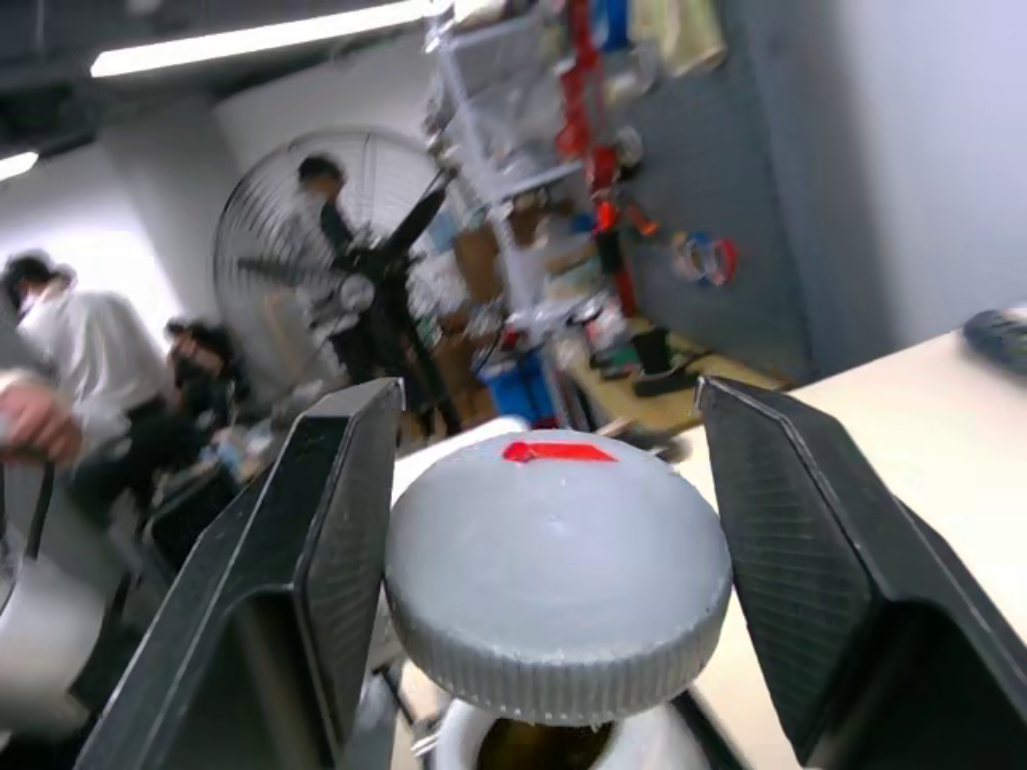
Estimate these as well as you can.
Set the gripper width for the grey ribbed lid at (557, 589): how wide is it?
4.5 cm, roughly.
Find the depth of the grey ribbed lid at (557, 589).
I'd estimate 7.9 cm.
